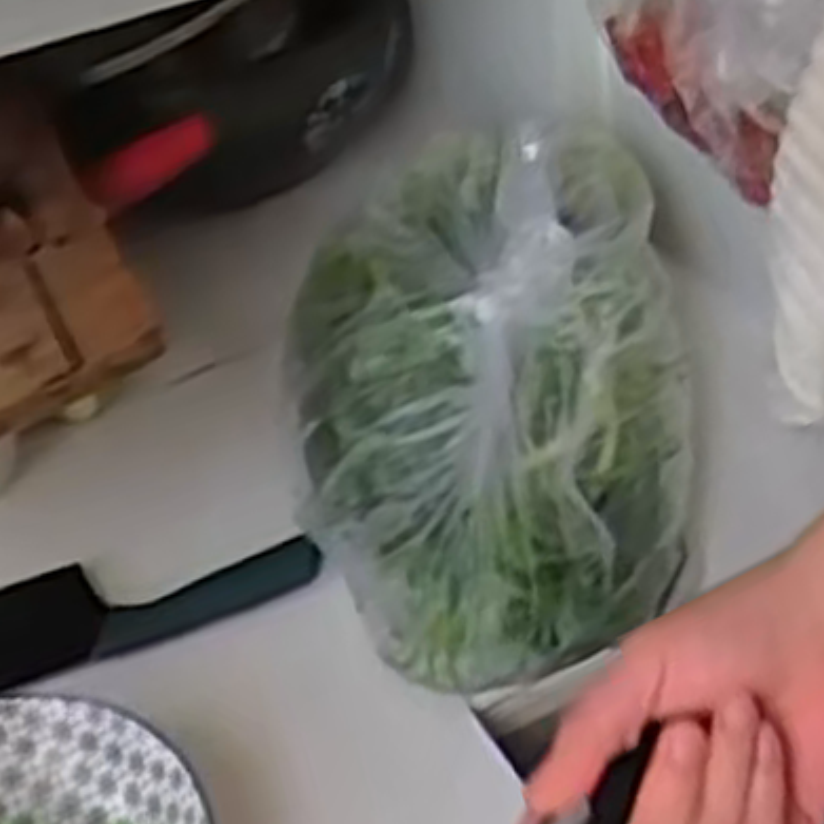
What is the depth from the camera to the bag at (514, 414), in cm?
81.2
